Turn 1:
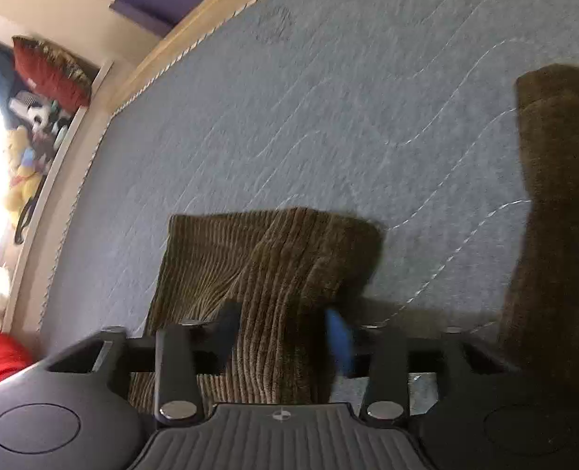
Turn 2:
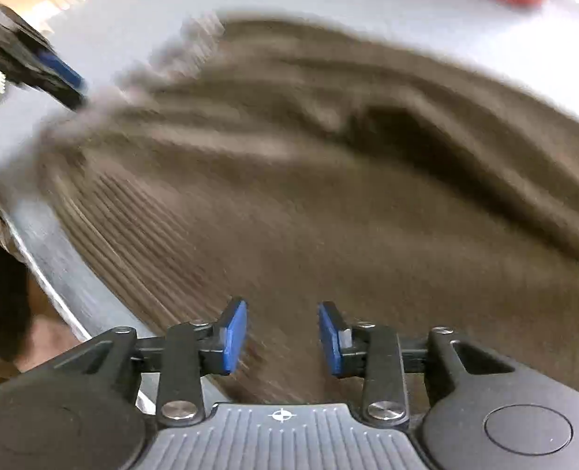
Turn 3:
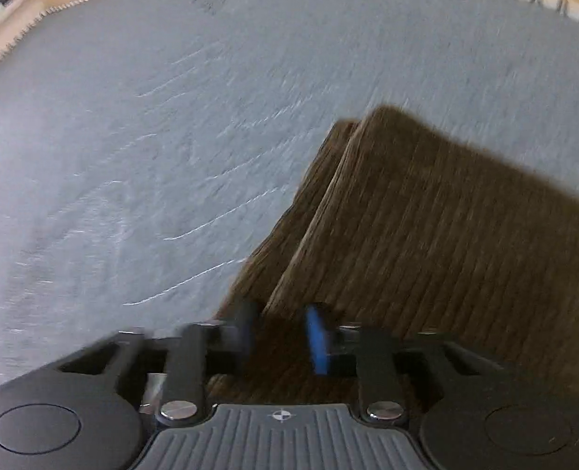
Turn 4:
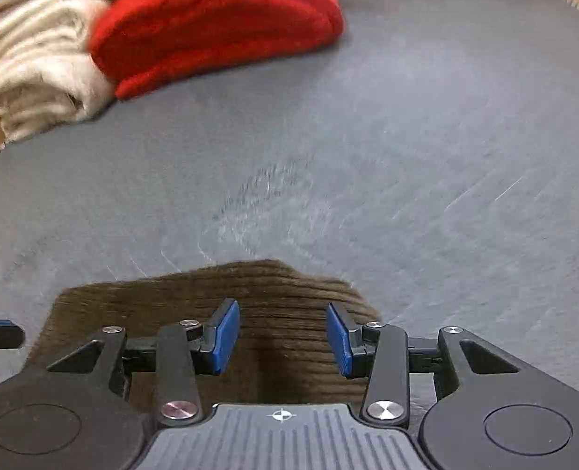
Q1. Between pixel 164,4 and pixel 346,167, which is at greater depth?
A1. Pixel 164,4.

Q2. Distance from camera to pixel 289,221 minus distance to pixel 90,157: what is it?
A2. -25.0 cm.

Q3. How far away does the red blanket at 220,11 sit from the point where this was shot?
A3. 61.3 cm.

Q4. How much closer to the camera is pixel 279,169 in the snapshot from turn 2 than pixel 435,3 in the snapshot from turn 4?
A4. 47.3 cm.

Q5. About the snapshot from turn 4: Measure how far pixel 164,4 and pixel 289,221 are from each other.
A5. 57.0 cm.

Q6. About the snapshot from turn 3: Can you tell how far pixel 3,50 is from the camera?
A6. 80.4 cm.

